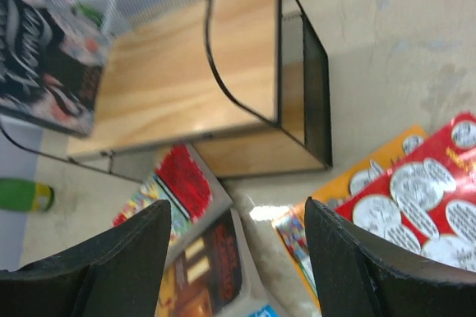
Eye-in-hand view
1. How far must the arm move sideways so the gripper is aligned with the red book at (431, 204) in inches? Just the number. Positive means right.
7.1
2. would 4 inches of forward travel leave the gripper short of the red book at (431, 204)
Nope
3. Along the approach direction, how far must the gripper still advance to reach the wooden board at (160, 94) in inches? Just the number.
7.5
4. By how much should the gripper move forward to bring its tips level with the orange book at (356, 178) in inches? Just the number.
5.4
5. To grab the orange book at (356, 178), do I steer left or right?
right
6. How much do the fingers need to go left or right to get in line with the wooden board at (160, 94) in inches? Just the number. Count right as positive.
-3.2
